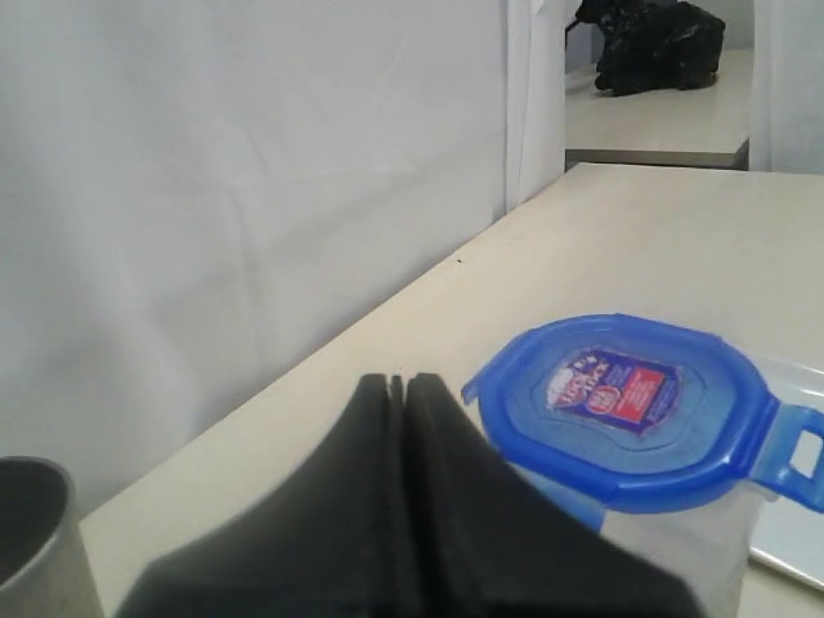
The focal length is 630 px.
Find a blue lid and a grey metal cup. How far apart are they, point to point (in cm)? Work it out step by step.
Blue lid: pixel (645, 415), depth ≈ 19.2 cm
Grey metal cup: pixel (46, 582), depth ≈ 22.0 cm
Gap across the image ≈ 20.6 cm
Depth gap = 22.0 - 19.2 = 2.8 cm
Total distance = sqrt(gap across the image^2 + depth gap^2) = sqrt(20.6^2 + 2.8^2) = 20.8 cm
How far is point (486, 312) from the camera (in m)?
0.636
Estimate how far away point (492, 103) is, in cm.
81.5
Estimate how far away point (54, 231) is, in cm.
41.1
